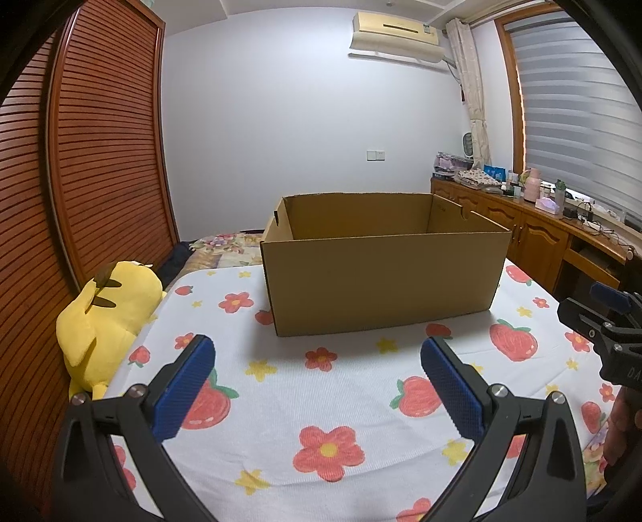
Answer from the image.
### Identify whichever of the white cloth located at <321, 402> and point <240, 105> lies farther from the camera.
point <240, 105>

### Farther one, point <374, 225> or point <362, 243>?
point <374, 225>

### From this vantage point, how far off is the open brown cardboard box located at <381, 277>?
25.2 centimeters

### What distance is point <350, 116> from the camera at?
181.3 centimeters

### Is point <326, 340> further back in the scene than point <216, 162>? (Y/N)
N

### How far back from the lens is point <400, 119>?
184.7 centimeters

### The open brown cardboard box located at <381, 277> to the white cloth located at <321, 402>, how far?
13.8 centimeters

